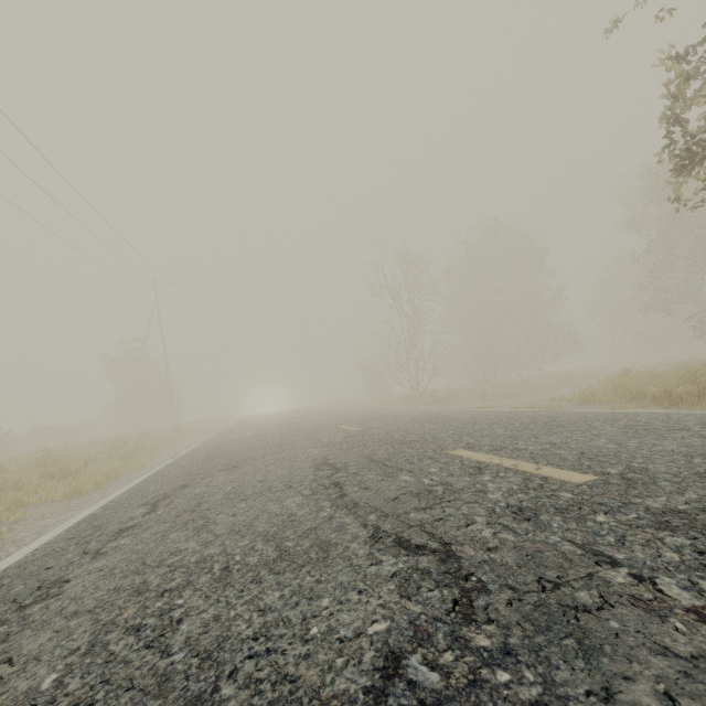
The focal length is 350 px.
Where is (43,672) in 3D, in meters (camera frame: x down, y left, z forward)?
(1.06, 1.03, 1.17)

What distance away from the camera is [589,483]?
2047 mm

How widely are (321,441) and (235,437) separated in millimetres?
5131

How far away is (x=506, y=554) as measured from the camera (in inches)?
55.4

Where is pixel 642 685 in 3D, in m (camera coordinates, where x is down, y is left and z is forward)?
(0.73, -0.63, 0.77)

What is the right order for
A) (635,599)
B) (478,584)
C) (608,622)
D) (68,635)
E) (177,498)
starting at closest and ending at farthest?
(608,622) < (635,599) < (478,584) < (68,635) < (177,498)

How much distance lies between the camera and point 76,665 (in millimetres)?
1176

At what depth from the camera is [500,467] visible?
268 centimetres

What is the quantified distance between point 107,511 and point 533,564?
3872 mm

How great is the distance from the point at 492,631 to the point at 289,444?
18.0 feet

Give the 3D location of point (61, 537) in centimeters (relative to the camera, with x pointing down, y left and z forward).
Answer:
(149, 235, 284)

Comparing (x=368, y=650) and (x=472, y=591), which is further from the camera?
(x=472, y=591)

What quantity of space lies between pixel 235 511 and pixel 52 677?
1519 millimetres

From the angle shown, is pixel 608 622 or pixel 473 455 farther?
pixel 473 455

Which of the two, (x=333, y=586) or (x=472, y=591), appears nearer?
(x=472, y=591)

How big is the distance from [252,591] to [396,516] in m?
0.86

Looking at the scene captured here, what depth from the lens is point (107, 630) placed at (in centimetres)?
135

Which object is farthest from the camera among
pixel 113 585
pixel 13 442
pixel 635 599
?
pixel 13 442

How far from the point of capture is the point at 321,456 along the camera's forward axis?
4.42 meters

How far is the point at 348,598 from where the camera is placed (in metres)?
1.28

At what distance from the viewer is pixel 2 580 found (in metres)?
2.12

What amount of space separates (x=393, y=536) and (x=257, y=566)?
66cm
